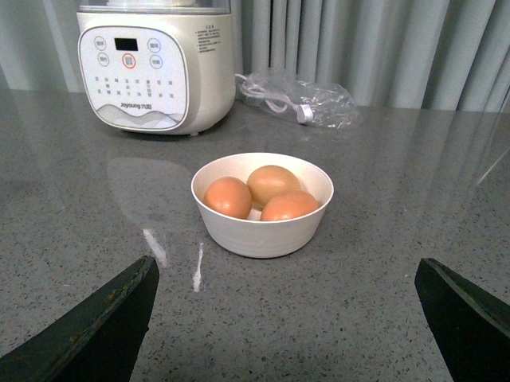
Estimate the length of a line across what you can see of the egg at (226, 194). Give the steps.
Physical span ≈ 4.1 cm
Opposite edges: (206, 188), (251, 203)
Span in the image = sqrt((251 - 206)^2 + (203 - 188)^2) = 47 px
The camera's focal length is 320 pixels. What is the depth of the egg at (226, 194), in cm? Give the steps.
Depth = focal length * physical span / span in the image = 320 * 4.1 / 47 = 27.9 cm
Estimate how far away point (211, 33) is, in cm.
41.3
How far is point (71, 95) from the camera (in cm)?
72.0
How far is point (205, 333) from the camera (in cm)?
19.5
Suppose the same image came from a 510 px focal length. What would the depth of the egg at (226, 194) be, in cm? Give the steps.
Depth = focal length * physical span / span in the image = 510 * 4.1 / 47 = 44.5 cm
